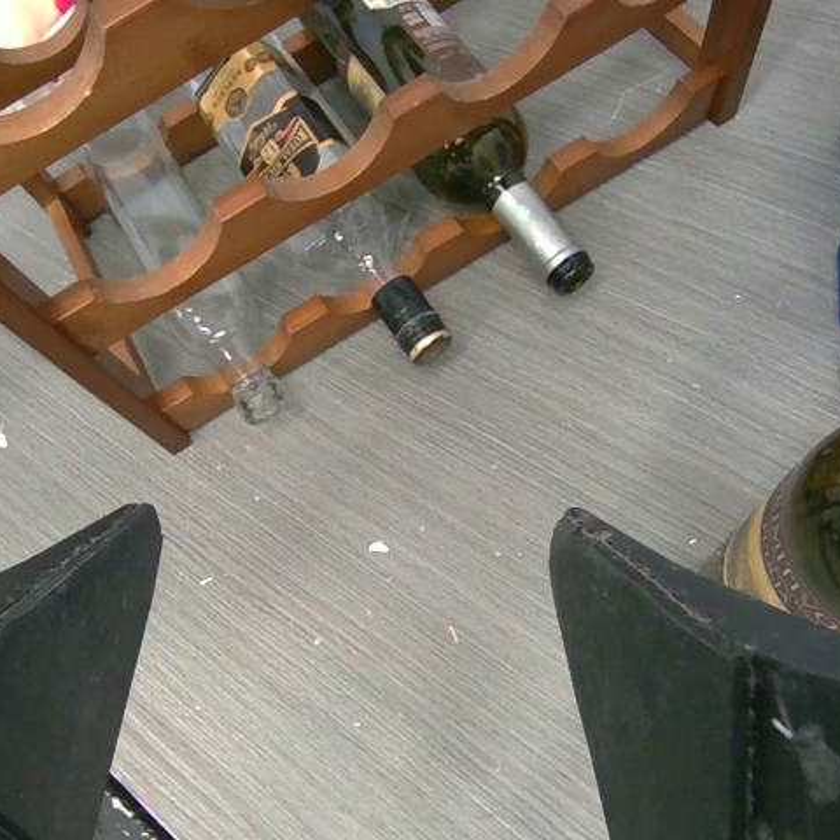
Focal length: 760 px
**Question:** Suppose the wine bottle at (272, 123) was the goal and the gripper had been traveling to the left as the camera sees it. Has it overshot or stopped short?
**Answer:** stopped short

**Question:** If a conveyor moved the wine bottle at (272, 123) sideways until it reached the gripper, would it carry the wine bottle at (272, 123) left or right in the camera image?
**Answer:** right

